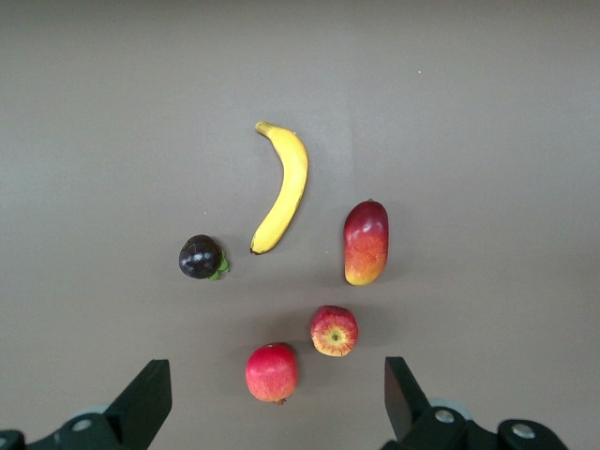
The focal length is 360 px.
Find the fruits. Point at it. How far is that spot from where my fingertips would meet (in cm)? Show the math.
Where the fingertips would meet: at (280, 366), depth ~ 16.4 cm
Fruits: at (276, 398), depth ~ 50.6 cm
Ahead = object depth - fingertip depth = 50.6 - 16.4 = 34.2 cm
Right of the fingertips ~ -2.7 cm
Down from the fingertips ~ 17.6 cm
Straight-line distance = sqrt(ahead**2 + right**2 + down**2) = sqrt(34.2**2 + (-2.7)**2 + 17.6**2) = 38.6 cm
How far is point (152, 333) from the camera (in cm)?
56.4
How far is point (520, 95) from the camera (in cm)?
52.5
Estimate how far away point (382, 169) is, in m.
0.537
